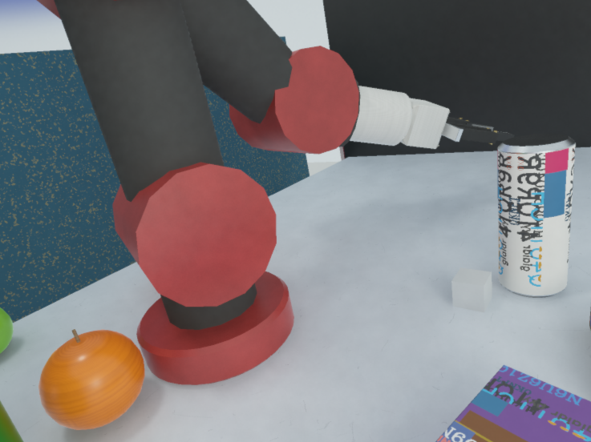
- larger camera distance the surface at [91, 201] or the surface at [540, 284]: the surface at [91, 201]
- farther from lens, the can near [535, 213] or the surface at [77, 34]: the can near [535, 213]
- more remote of the surface at [398, 420] and the surface at [524, 194]: the surface at [524, 194]
- the surface at [501, 230] camera depth: 13.5 inches
- distance from camera to the surface at [162, 284]: 10.8 inches
